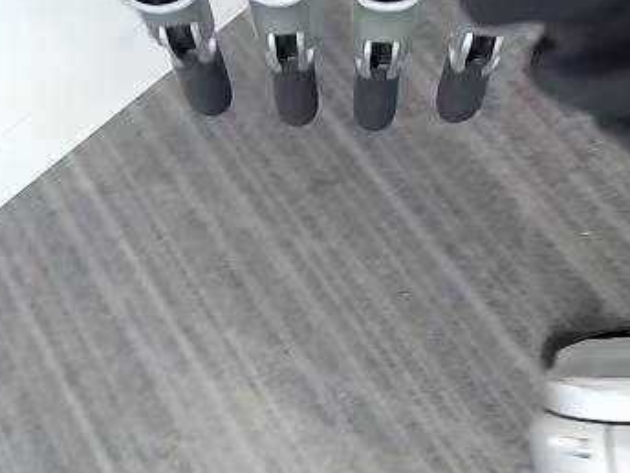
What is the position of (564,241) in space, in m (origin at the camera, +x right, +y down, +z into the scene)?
(0.277, 0.004, 0.589)

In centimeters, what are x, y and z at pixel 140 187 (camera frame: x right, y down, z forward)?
(-22.7, -6.8, 75.2)

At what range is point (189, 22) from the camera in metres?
0.129

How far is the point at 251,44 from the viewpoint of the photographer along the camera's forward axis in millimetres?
734

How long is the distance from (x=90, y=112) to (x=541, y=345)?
63.2 centimetres

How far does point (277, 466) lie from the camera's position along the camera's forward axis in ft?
2.148

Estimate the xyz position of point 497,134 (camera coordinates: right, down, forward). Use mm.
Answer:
(215, -121, 624)

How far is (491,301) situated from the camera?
0.605m

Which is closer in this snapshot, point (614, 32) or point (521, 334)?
point (614, 32)

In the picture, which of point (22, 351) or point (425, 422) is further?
point (22, 351)

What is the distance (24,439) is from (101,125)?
40.6cm

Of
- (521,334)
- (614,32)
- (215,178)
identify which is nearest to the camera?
(614,32)

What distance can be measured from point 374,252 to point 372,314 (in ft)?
0.234

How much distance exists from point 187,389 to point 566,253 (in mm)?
467

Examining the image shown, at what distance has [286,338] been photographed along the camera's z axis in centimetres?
67.0

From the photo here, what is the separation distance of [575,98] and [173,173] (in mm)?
684

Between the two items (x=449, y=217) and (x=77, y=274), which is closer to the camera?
(x=449, y=217)

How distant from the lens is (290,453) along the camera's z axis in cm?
65.2

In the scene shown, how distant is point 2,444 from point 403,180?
0.596 metres

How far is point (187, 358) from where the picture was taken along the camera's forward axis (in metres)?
0.702

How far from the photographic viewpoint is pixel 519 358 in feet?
1.937

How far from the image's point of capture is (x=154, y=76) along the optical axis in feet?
2.498

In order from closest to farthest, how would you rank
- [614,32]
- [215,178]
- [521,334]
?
[614,32] → [521,334] → [215,178]
